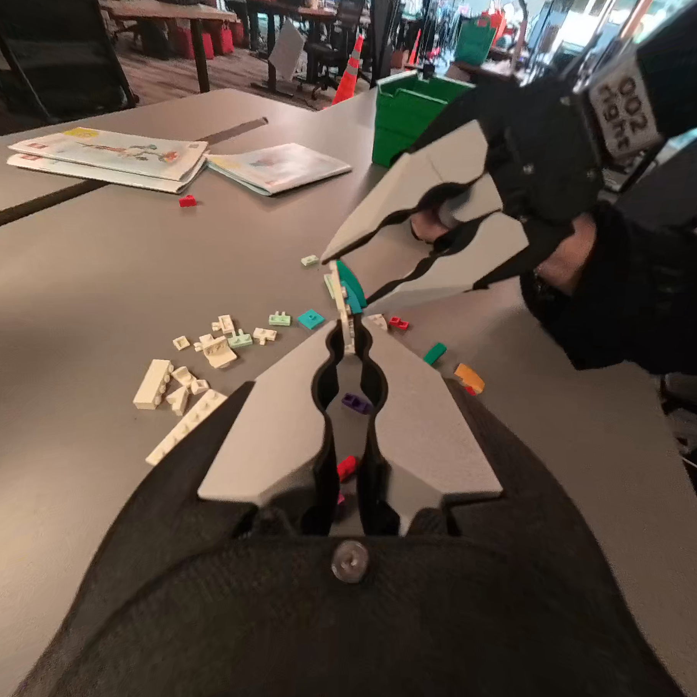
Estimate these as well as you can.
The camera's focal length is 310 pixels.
Q1. Between the grey table located at [104, 282] and the green bin located at [407, 114], what's closest to the camera?
A1. the grey table

Q2. The spot at pixel [530, 86] or the spot at pixel [192, 27]: which one is nearer the camera?
A2. the spot at pixel [530, 86]

Q3. Which is at a greater distance from the camera, the small lego assembly located at [350, 298] or the spot at pixel [264, 26]?
A3. the spot at pixel [264, 26]

Q4. How far from the camera would you say the spot at pixel [692, 276] is (centimetres)?
A4. 21.7 centimetres

